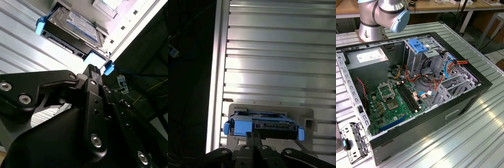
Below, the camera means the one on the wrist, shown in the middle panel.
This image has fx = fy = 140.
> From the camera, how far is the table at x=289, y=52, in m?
About 0.375 m.
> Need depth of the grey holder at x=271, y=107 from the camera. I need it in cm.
About 36.1 cm.
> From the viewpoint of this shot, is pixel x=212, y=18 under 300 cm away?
Yes.
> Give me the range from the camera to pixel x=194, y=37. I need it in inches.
About 47.6 in.
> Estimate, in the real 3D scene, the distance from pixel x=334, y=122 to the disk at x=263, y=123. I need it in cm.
About 25.1 cm.
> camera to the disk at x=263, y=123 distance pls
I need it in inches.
About 8.3 in.
